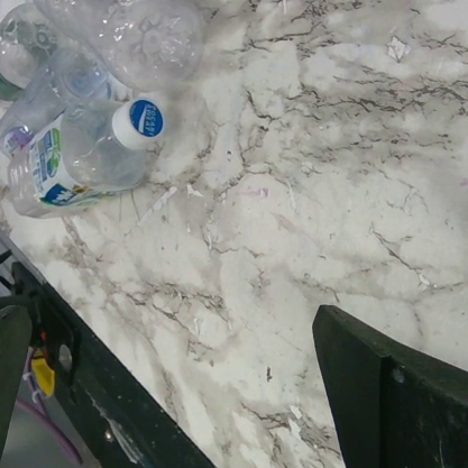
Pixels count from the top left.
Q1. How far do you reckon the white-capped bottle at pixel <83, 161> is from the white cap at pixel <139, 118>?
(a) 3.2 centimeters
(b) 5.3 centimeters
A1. (b)

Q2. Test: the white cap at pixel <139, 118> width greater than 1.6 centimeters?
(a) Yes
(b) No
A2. (a)

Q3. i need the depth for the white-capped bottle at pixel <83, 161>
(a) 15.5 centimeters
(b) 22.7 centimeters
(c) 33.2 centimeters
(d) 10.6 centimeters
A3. (c)

